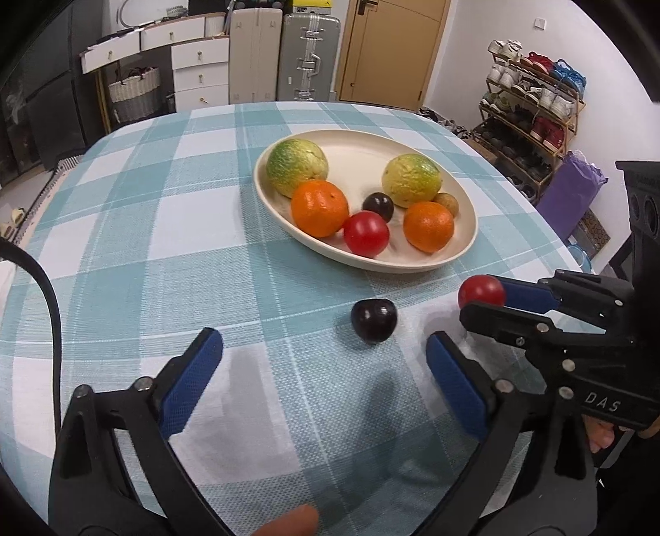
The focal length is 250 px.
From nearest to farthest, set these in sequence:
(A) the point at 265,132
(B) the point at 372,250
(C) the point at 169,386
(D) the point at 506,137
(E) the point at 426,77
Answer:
1. (C) the point at 169,386
2. (B) the point at 372,250
3. (A) the point at 265,132
4. (D) the point at 506,137
5. (E) the point at 426,77

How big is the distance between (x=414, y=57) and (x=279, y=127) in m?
2.81

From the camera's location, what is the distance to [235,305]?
0.17 metres

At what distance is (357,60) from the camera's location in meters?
1.95

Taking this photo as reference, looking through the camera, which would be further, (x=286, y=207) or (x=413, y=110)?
(x=413, y=110)

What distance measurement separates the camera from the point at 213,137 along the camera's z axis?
0.32 metres

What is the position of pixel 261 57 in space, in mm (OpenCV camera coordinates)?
(-392, -1283, 1204)

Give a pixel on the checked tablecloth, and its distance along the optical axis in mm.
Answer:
(144,248), 184 mm

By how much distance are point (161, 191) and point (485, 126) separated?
2.40m

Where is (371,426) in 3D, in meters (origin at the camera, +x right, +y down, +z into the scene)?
(0.029, 0.101, 0.125)

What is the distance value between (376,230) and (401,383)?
110 mm

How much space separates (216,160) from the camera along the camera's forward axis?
280mm

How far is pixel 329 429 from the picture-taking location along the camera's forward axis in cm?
12.2

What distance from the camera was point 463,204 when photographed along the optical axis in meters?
0.25

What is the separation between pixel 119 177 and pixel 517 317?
0.43 m

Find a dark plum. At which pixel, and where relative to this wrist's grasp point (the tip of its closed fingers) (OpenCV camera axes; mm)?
[374,320], offset (32, 3, 18)

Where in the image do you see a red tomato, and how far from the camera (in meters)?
(482, 290), 0.148 meters

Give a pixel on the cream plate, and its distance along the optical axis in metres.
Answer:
(468, 231), 0.219 metres

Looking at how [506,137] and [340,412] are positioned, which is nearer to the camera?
[340,412]

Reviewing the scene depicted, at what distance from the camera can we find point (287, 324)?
0.16 m

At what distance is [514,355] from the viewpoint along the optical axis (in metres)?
0.17
